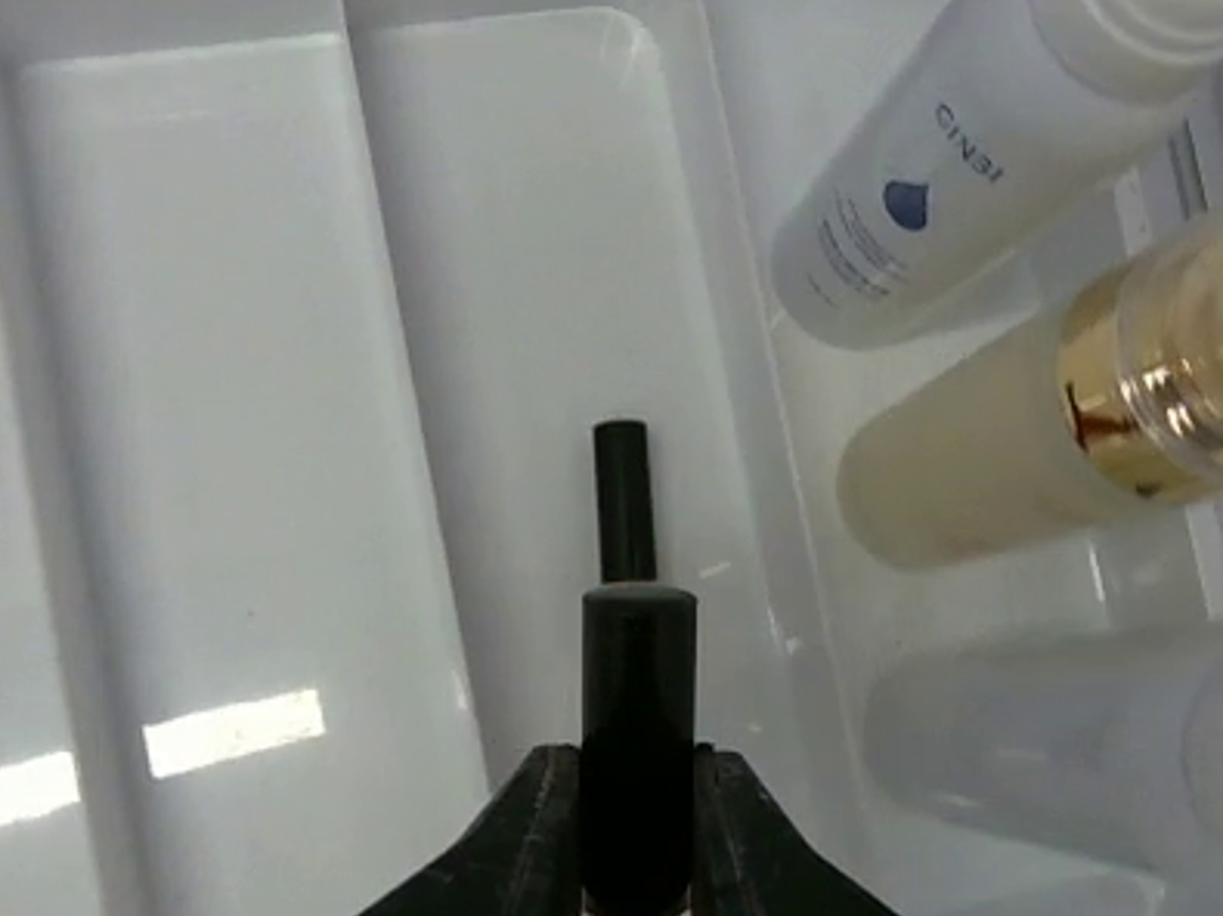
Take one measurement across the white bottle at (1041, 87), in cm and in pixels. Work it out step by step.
True size ≈ 4.0 cm
Edges: (954, 1), (1123, 169)
Size in pixels = √((1123 − 954)² + (169 − 1)²) = 238 px
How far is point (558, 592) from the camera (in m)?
0.29
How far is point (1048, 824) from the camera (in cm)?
22.9
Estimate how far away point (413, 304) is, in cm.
29.1
